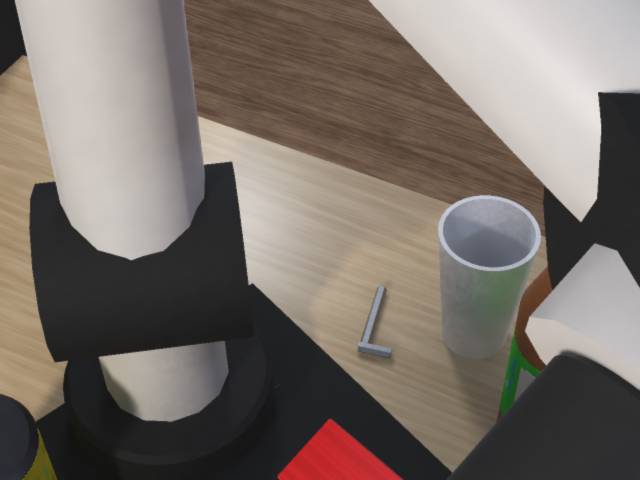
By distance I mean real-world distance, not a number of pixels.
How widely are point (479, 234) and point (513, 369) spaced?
126mm

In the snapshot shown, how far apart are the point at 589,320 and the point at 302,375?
474 mm

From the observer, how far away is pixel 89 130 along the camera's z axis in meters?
0.545

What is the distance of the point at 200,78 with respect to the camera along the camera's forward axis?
1944 millimetres

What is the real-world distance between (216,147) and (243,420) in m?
0.291

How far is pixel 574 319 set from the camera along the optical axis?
0.306 meters

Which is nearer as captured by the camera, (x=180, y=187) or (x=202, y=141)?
(x=180, y=187)

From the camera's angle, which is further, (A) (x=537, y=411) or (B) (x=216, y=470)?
(B) (x=216, y=470)

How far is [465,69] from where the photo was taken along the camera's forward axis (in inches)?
13.35

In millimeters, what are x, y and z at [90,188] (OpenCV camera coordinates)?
(-117, -26, 567)

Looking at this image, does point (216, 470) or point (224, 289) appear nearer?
point (224, 289)

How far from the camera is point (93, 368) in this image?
0.726m

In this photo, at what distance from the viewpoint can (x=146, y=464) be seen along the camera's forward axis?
0.683m

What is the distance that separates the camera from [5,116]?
945mm

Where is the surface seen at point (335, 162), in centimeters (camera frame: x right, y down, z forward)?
(2.5, -12.6, 179.9)

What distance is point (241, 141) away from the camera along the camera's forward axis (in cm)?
92.1

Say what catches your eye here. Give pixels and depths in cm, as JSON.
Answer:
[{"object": "cup", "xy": [480, 289], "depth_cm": 70.3}]

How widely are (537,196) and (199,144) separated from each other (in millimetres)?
1216
